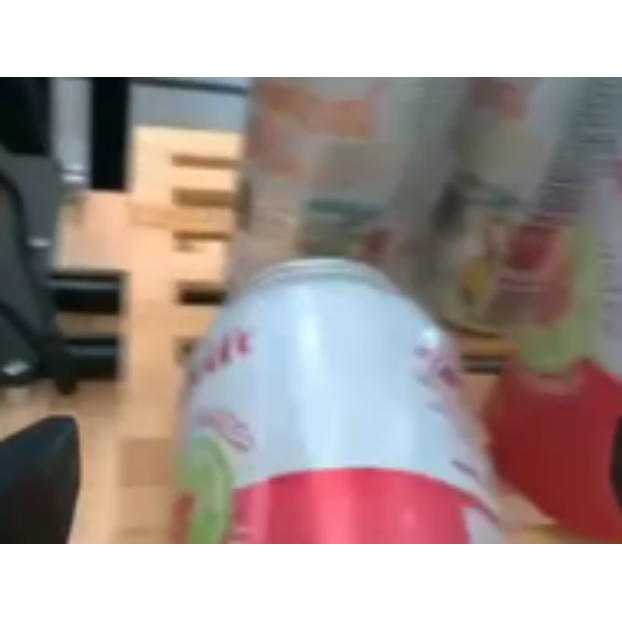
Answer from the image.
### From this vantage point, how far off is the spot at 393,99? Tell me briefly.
The camera depth at the spot at 393,99 is 19.0cm.

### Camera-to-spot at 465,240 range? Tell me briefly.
The spot at 465,240 sits 24.5cm from the camera.

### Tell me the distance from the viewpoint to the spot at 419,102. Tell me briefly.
Measured from the camera, the spot at 419,102 is 19.3cm away.

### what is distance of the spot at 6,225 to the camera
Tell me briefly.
Measured from the camera, the spot at 6,225 is 38.3cm away.

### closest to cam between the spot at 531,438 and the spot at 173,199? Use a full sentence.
Between the spot at 173,199 and the spot at 531,438, the nearer to the camera turns out to be the spot at 531,438.

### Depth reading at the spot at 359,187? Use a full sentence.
From where the picture was taken, the spot at 359,187 is about 20.8cm away.

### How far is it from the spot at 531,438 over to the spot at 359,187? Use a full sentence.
Measured in 3D, the distance from the spot at 531,438 to the spot at 359,187 is 7.9cm.

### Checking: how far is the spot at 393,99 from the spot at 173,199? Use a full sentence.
distance from the spot at 393,99 to the spot at 173,199 is roughly 12.1cm

